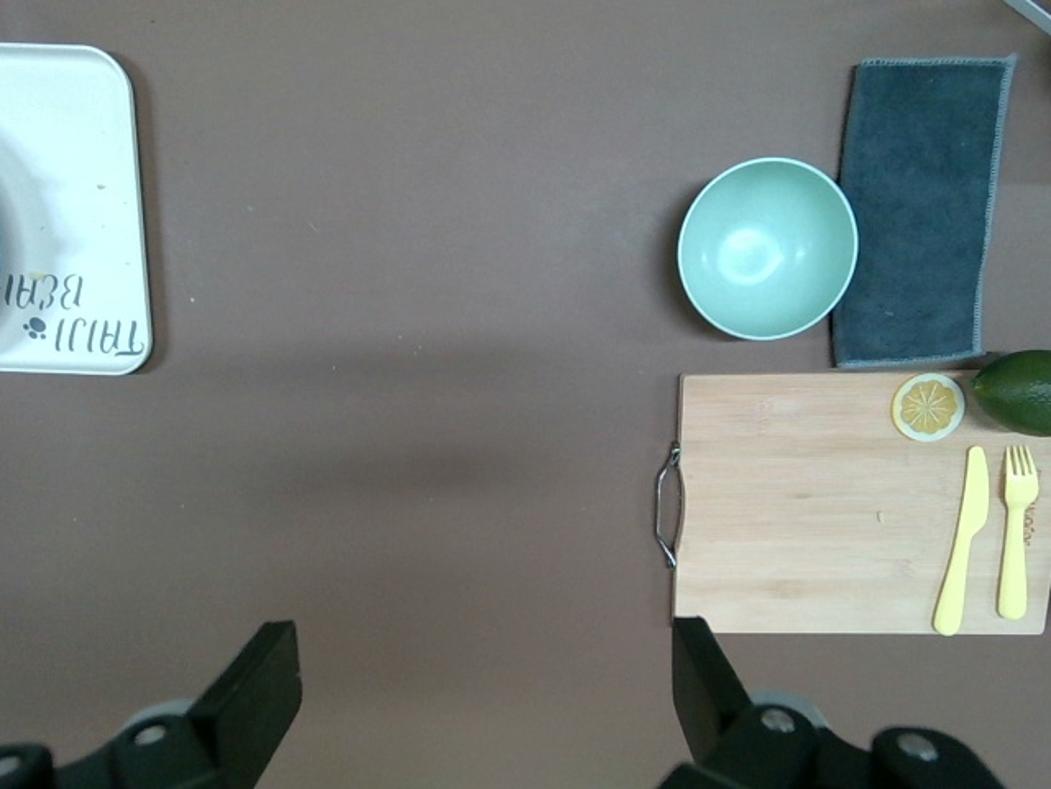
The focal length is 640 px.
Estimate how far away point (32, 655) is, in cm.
60.7
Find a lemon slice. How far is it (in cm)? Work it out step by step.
Position in the image: (928, 401)
Opposite edges: (892, 407), (964, 407)
Size in the image = 964 − 892 = 72 px
Physical size ≈ 6.0 cm
Depth = focal length × physical size ÷ size in the image = 640 × 6.0 ÷ 72 = 53.3 cm
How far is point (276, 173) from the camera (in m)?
0.524
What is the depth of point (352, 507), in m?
0.571
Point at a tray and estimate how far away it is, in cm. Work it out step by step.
Position in the image: (74, 291)
Opposite edges: (75, 46), (75, 372)
Size in the image = 372 − 46 = 326 px
Physical size ≈ 26.7 cm
Depth = focal length × physical size ÷ size in the image = 640 × 26.7 ÷ 326 = 52.4 cm
